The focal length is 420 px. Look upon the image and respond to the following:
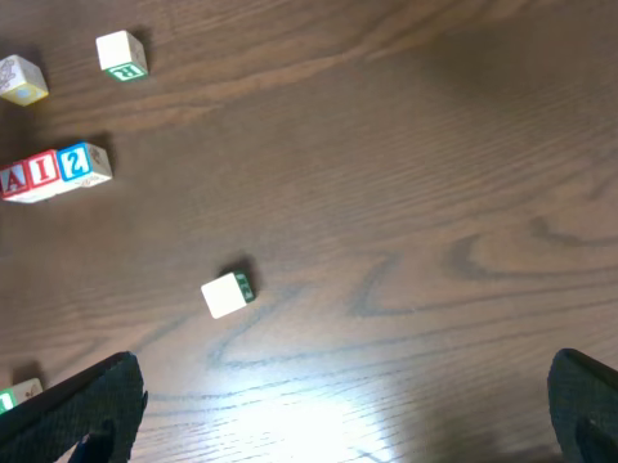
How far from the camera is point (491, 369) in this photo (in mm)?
346

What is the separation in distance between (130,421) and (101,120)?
0.389 m

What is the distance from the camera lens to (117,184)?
410 millimetres

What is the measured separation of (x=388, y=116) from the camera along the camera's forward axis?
14.58 inches

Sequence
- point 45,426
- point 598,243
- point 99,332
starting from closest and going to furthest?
point 45,426 → point 598,243 → point 99,332

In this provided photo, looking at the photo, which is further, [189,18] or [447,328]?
[189,18]

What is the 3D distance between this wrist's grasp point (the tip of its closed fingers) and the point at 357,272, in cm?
27.6

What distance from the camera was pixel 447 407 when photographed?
35.1 centimetres

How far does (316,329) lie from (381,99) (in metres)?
0.215

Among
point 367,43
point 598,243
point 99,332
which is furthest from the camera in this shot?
point 99,332

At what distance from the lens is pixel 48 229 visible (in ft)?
1.378

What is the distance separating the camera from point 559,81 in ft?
1.138

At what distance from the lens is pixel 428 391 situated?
13.94 inches

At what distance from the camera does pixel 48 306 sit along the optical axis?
416 millimetres

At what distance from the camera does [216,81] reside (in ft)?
1.309

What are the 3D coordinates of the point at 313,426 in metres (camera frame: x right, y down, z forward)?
(0.005, 0.172, 0.369)

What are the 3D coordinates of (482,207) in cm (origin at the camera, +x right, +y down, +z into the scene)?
(15.1, -2.1, 35.3)

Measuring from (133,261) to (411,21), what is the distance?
340 millimetres

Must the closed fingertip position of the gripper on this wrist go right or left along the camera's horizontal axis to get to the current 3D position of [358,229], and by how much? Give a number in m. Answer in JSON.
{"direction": "right", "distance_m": 0.038}

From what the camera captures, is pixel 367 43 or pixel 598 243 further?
pixel 367 43

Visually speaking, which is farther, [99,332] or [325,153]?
[99,332]

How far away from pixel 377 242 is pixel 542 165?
0.157 m

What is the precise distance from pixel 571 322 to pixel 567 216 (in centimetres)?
9.0

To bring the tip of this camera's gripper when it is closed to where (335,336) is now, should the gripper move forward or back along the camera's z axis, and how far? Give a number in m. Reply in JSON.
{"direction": "forward", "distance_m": 0.275}

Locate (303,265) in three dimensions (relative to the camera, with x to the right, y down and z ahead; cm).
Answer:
(-0.4, 3.1, 37.7)

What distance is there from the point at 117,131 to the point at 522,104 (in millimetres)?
375

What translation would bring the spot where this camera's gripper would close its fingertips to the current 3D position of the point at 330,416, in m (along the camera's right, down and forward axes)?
(0.013, 0.128, 0.272)
